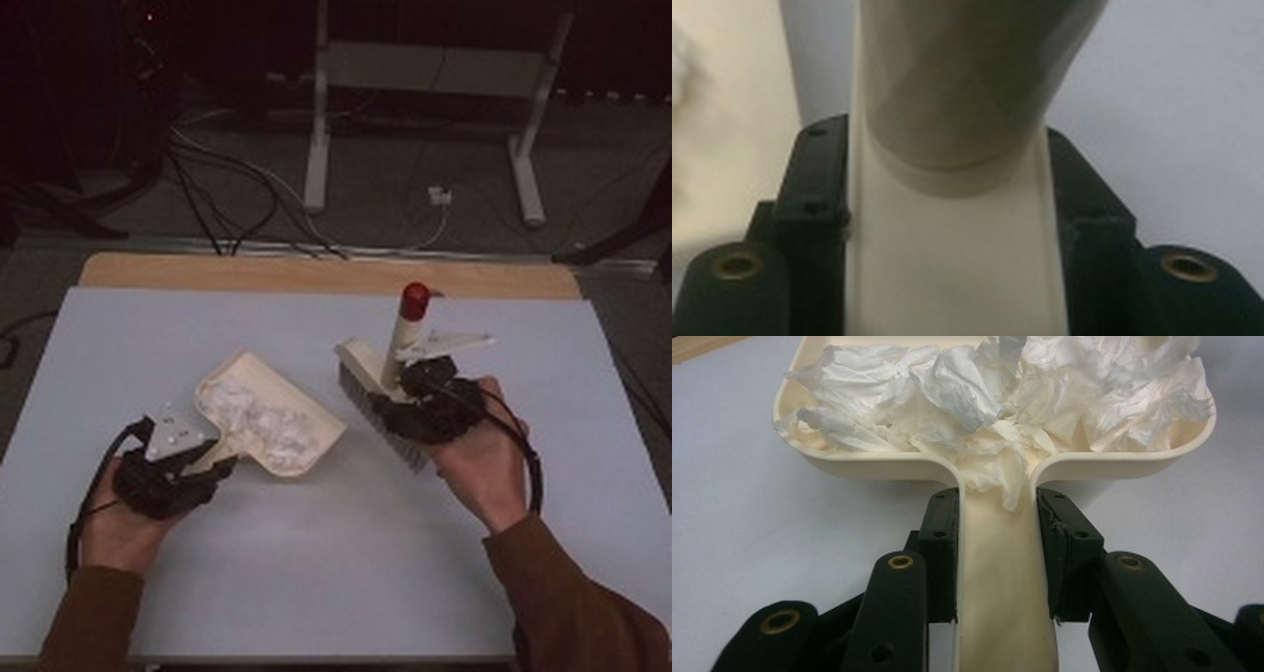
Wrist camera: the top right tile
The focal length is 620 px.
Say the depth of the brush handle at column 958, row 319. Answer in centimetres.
7.6 cm

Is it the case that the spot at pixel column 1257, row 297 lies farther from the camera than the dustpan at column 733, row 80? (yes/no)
no

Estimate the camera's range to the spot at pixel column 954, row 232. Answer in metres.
0.081 m

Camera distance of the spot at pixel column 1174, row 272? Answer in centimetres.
7.6 cm

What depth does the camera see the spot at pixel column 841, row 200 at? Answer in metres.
0.082 m

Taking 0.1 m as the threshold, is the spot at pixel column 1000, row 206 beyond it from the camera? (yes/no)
no

